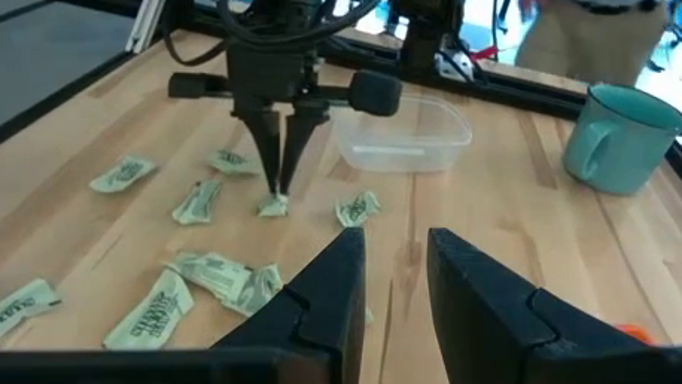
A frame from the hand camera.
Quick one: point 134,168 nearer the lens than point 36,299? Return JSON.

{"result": false}

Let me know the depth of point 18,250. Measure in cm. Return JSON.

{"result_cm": 34.8}

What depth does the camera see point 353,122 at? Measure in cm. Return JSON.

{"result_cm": 53.7}

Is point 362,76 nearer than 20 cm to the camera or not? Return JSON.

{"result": false}

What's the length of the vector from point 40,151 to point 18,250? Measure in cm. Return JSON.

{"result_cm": 12.6}

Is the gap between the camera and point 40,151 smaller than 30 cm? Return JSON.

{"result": false}

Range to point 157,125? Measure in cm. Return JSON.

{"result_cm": 50.4}

